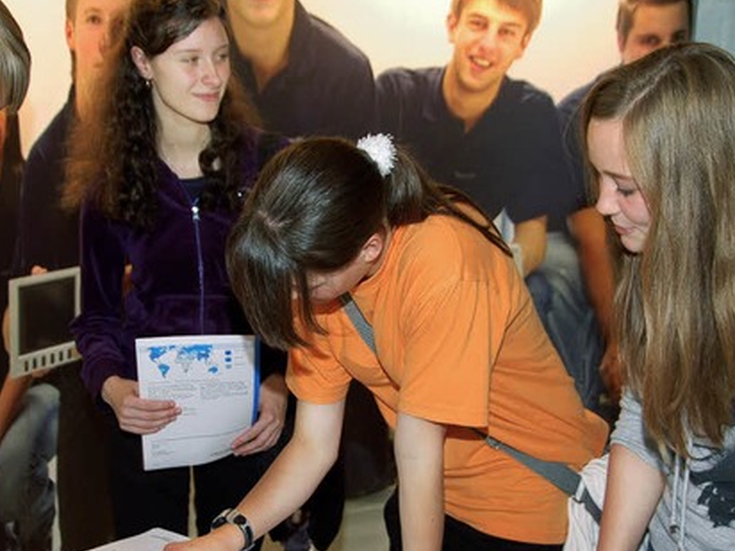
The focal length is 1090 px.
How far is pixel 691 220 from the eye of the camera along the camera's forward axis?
1508 mm

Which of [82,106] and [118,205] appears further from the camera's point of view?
[82,106]

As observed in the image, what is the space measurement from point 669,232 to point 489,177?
2420mm

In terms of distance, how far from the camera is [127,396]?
2498mm

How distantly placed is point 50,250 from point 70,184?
0.41 meters

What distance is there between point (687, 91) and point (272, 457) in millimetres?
1443

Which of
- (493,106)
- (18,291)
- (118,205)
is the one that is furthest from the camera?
(493,106)

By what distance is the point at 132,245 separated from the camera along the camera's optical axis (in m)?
2.52

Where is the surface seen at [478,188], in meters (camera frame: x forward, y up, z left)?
(3.91, 0.31, -0.39)

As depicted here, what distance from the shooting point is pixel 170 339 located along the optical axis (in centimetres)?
248

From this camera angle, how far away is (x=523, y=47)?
3918 mm

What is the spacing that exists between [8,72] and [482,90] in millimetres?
2365

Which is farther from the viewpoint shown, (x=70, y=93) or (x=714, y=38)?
(x=714, y=38)

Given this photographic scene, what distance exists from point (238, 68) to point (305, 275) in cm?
198

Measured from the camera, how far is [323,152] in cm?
171

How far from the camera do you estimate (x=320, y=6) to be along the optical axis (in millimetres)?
3616

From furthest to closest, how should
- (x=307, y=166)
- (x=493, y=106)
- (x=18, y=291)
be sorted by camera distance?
1. (x=493, y=106)
2. (x=18, y=291)
3. (x=307, y=166)

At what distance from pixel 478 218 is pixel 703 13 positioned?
2.57m

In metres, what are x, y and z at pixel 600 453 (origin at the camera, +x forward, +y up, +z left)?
(2.06, -0.34, -0.44)

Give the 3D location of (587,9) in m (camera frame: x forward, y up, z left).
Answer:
(3.99, 0.95, -0.79)

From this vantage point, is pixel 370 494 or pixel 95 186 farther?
pixel 370 494

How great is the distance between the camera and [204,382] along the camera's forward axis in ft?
8.28

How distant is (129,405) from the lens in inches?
97.6
